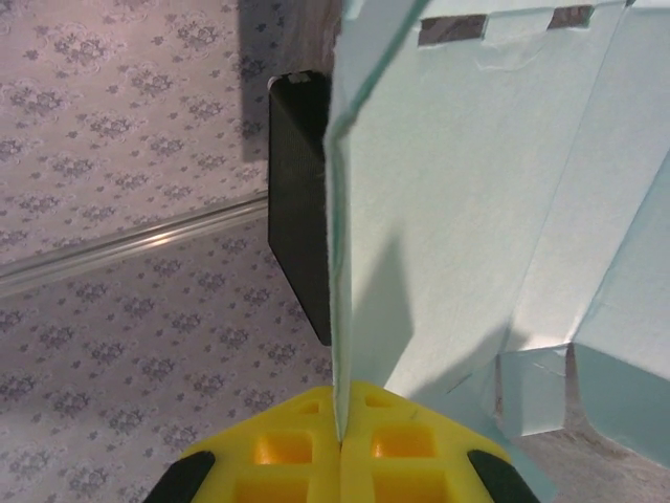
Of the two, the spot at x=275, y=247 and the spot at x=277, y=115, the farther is the spot at x=275, y=247.
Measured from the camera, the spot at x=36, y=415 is 23.9 inches away.
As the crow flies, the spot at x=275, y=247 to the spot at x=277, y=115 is 9.2 inches.
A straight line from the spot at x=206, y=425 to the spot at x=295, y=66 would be 20.5 inches long.
